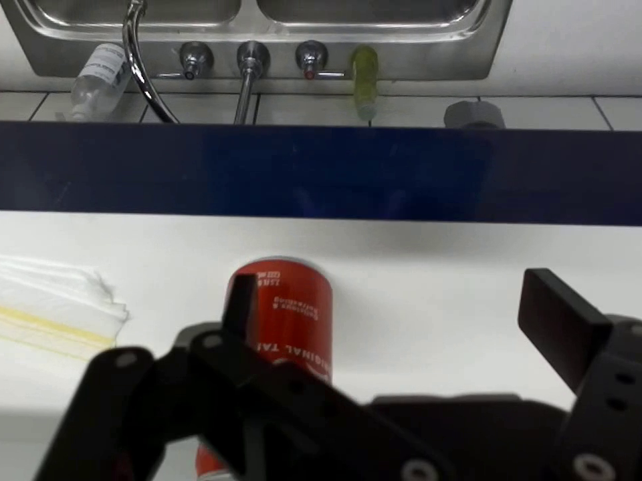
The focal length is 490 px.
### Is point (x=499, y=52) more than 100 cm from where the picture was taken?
no

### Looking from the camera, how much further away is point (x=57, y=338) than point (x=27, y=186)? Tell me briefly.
The additional distance from the camera to point (x=57, y=338), beyond point (x=27, y=186), is 7.3 cm.

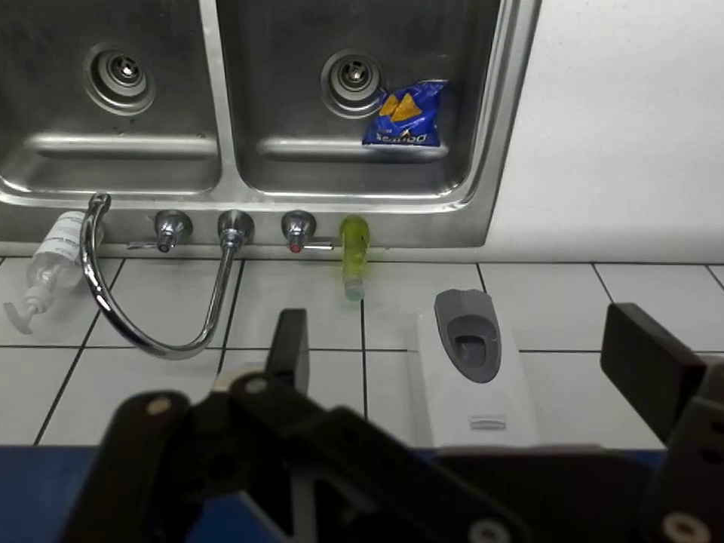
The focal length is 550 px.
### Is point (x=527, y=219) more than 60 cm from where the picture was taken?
yes

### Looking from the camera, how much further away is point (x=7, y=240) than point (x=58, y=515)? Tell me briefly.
The additional distance from the camera to point (x=7, y=240), beyond point (x=58, y=515), is 64.3 cm.

